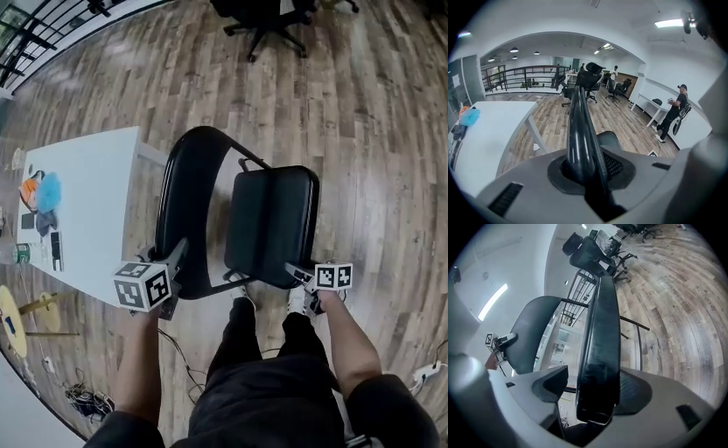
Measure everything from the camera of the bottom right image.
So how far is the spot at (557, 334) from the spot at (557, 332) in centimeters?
Roughly 1.9 cm

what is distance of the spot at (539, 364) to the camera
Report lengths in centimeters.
Roughly 44.6 cm

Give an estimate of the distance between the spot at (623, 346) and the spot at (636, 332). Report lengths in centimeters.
Roughly 21.4 cm

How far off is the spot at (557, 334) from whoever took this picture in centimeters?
Roughly 63.9 cm

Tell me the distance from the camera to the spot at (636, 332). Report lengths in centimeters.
Roughly 60.4 cm

